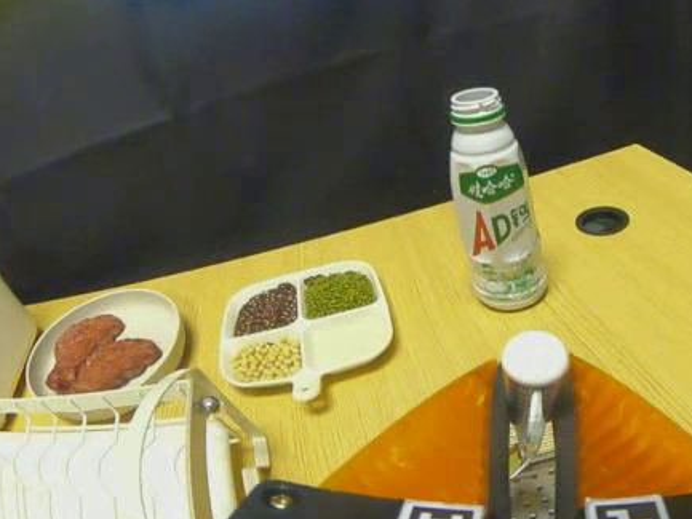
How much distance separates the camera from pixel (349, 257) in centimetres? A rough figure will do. 56
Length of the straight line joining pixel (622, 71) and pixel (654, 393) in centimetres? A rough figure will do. 65
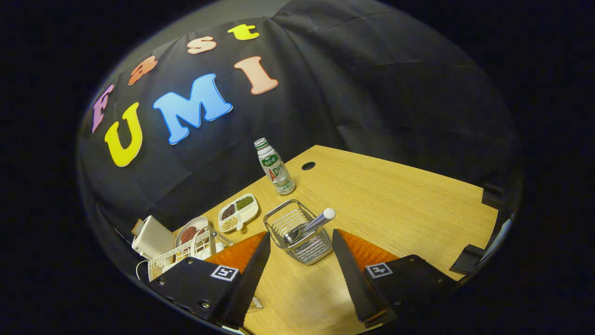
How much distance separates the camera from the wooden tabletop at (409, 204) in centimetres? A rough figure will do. 23
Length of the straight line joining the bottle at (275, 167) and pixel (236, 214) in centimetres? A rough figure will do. 20
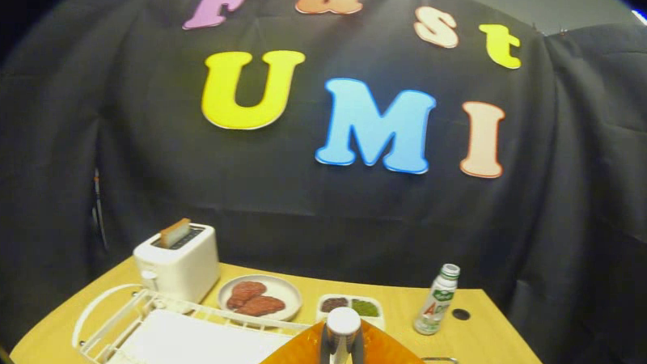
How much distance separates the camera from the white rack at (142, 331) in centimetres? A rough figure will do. 35
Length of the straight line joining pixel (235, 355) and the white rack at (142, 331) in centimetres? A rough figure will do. 21
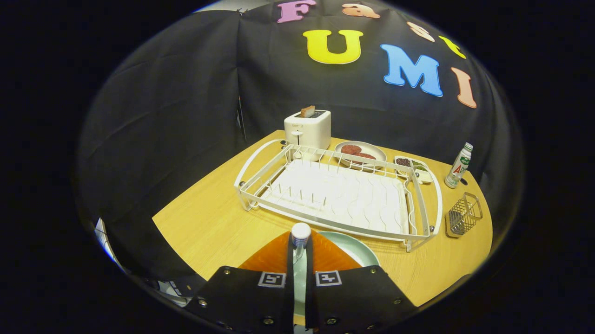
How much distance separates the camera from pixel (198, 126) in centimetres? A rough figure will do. 66
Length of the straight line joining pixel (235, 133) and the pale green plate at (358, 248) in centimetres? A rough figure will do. 101
